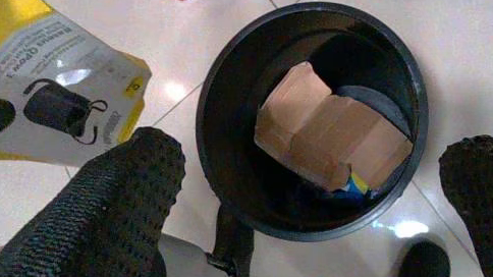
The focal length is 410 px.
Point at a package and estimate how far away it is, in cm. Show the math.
Location: (326, 136)
Edges: (270, 95), (386, 178)
Size in the image = sqrt((386 - 270)^2 + (178 - 95)^2) = 143 px
Physical size ≈ 20.4 cm
Depth = focal length * physical size / size in the image = 410 * 20.4 / 143 = 58.5 cm
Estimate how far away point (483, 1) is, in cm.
60.2
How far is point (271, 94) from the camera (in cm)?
56.8
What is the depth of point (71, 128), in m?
0.27
